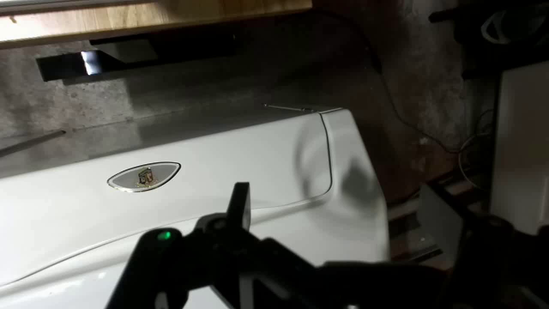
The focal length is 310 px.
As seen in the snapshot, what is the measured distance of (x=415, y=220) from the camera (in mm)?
1691

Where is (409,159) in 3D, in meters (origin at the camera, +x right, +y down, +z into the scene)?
(0.712, 0.019, 1.682)

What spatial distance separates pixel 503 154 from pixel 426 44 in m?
0.643

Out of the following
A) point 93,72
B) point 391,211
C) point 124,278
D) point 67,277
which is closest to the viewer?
point 124,278

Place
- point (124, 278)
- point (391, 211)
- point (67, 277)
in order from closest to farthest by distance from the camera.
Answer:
point (124, 278) → point (67, 277) → point (391, 211)

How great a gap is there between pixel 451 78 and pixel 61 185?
1.778 meters

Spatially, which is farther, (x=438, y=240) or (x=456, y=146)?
(x=456, y=146)

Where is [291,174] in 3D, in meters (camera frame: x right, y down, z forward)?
(0.023, 0.028, 0.477)

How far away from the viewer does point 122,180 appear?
0.424 meters

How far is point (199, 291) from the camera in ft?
1.418

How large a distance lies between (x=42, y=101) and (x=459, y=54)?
1.882 metres

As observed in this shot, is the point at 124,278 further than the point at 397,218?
No

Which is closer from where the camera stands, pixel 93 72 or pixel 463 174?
pixel 93 72

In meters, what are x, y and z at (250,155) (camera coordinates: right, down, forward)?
(-0.039, -0.001, 0.471)

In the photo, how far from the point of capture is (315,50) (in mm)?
1396

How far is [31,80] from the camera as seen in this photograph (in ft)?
3.640

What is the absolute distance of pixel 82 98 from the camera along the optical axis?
1164 mm

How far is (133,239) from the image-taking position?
0.409m

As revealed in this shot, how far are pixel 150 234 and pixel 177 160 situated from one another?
13.88 inches

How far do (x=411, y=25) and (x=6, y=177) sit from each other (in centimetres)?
163.2

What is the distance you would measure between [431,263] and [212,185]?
1624mm

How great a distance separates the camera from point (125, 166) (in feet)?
1.410

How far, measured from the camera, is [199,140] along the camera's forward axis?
46.1 centimetres
